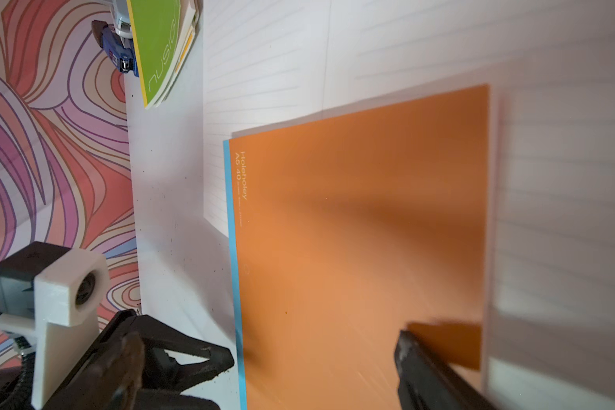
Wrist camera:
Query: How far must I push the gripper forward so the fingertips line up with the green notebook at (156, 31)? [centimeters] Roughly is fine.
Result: 28
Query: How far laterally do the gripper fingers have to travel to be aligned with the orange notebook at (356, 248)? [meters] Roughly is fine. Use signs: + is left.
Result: -0.03
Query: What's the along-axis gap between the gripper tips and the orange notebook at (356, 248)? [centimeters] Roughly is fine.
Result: 3
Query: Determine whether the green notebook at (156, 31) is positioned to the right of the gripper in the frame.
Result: No
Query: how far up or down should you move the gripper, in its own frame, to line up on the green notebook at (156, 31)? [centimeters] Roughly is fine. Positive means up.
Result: 11
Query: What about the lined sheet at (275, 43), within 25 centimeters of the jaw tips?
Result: Yes
